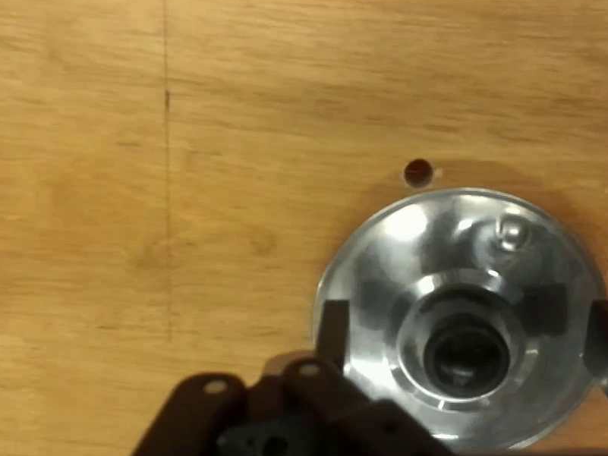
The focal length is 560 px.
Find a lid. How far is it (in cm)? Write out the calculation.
Position in the image: (405, 241)
Edge pixels: (358, 230), (582, 398)
Apparent span = sqrt((582 - 358)^2 + (398 - 230)^2) = 280 px
Actual span ≈ 9.8 cm
Distance from the camera = focal length * actual span / apparent span = 560 * 9.8 / 280 = 19.6 cm
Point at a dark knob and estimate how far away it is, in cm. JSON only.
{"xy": [467, 359], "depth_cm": 17.8}
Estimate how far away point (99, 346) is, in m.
0.199
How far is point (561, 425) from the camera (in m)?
0.198
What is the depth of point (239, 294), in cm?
19.2
